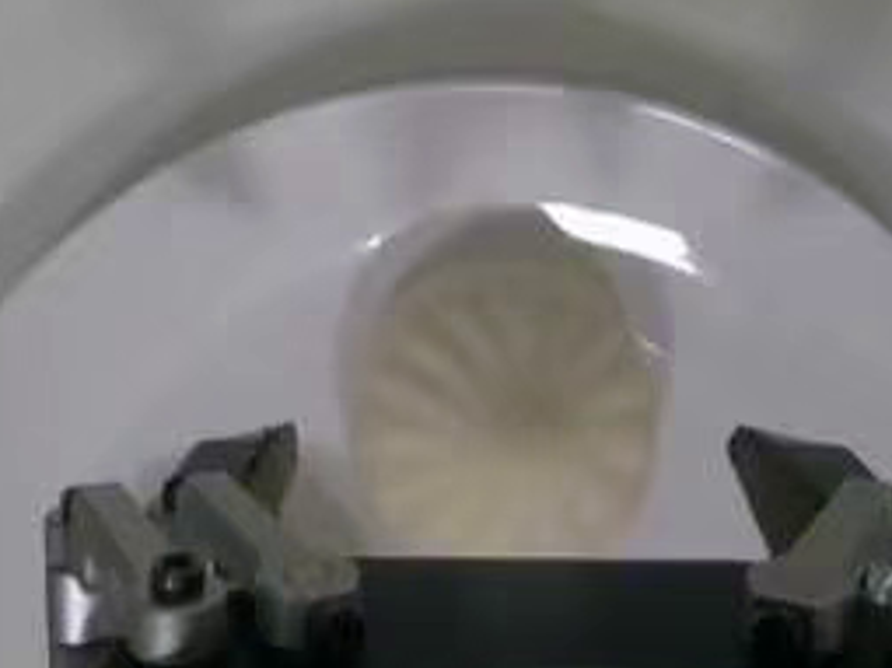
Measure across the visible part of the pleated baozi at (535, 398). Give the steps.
Actual size ≈ 8.1 cm
Opposite edges: (351, 398), (662, 398)
Size in pixels = 662 - 351 = 311 px
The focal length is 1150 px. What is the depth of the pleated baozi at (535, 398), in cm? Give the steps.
Distance = focal length × actual size / size in pixels = 1150 × 8.1 / 311 = 30.0 cm
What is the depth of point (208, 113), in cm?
30.0
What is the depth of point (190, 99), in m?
0.299
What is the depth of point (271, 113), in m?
0.302
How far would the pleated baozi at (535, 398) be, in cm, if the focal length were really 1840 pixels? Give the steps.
Distance = focal length × actual size / size in pixels = 1840 × 8.1 / 311 = 47.9 cm
